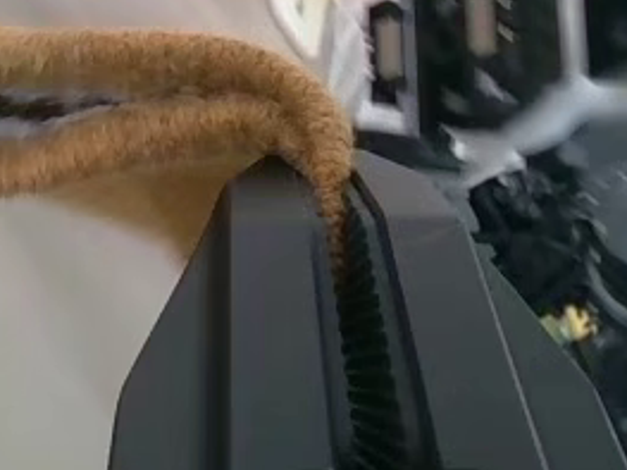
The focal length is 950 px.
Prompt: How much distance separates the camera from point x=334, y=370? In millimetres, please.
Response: 68mm

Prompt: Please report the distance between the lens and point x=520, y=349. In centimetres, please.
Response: 7.2cm

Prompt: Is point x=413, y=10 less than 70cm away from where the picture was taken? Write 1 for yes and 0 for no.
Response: 1

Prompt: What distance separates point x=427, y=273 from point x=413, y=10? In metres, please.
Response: 0.268m

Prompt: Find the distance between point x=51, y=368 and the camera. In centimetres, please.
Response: 22.8cm

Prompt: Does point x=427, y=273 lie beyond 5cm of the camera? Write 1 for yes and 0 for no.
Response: 1

